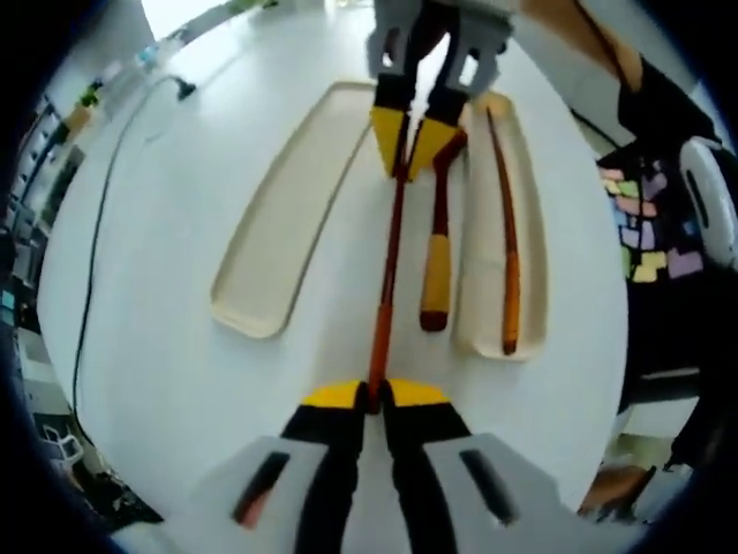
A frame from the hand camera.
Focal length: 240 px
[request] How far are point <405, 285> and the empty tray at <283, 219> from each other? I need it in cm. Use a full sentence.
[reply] The direct distance between point <405, 285> and the empty tray at <283, 219> works out to 8.8 cm.
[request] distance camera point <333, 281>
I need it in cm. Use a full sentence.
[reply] Point <333, 281> appears at a camera distance of 13.6 cm.
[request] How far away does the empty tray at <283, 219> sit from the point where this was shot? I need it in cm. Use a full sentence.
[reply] The z-distance from the camera to the empty tray at <283, 219> is 14.6 cm.
